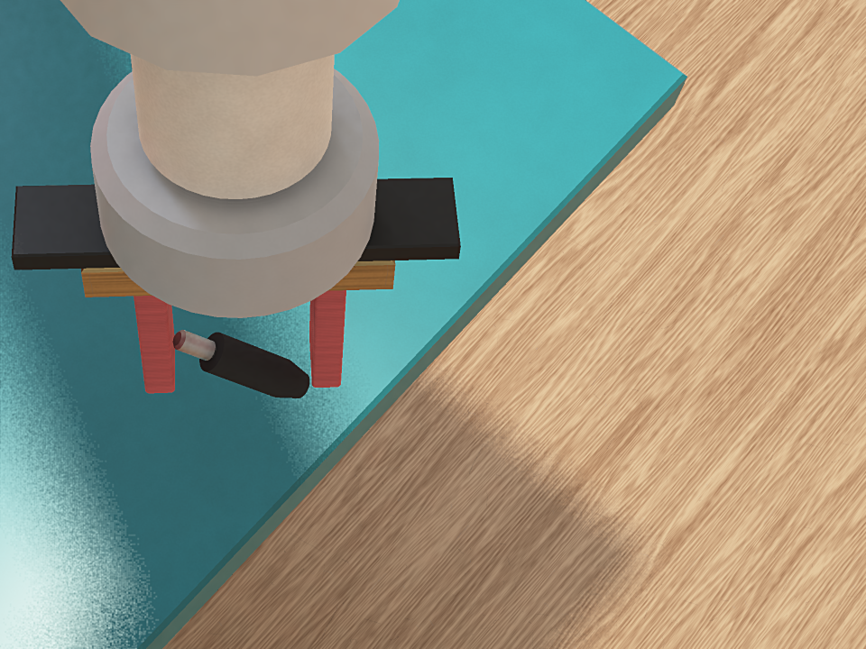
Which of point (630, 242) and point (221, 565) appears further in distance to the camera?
point (630, 242)

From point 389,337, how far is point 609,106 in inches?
5.82

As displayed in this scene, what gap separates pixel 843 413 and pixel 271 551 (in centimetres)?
49.0

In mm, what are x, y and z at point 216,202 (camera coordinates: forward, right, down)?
(361, -46, -26)

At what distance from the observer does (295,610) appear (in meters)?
1.280

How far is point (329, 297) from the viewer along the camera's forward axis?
0.413 meters

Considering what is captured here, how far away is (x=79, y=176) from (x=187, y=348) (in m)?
0.264

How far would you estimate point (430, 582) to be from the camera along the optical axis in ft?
4.274

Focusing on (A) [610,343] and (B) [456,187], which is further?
(A) [610,343]

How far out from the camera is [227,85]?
32.8 centimetres

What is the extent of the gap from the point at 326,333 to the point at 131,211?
80mm

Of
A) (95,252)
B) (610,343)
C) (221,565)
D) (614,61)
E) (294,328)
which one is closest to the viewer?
(95,252)

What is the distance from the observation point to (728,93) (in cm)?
152.9

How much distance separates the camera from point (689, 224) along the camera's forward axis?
1.466 metres

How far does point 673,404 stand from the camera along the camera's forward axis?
1392mm

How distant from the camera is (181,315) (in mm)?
660

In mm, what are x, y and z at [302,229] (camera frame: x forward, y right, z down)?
(360, -28, -20)

